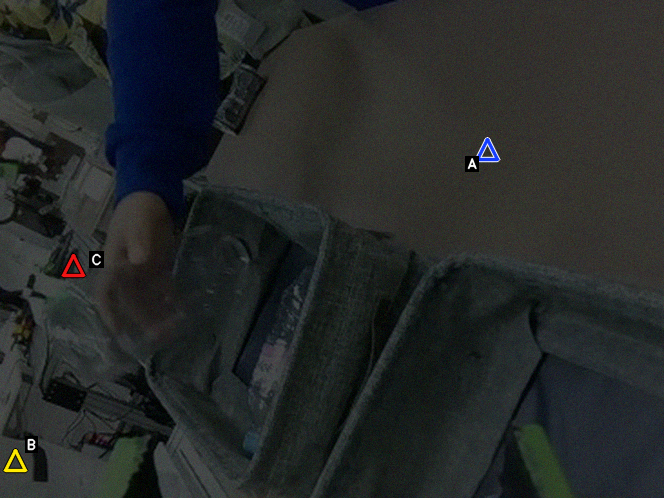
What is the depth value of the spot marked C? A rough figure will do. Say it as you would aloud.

one hundred inches

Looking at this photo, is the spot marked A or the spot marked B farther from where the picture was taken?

the spot marked B

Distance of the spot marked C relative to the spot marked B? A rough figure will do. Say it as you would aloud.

seventy-two inches

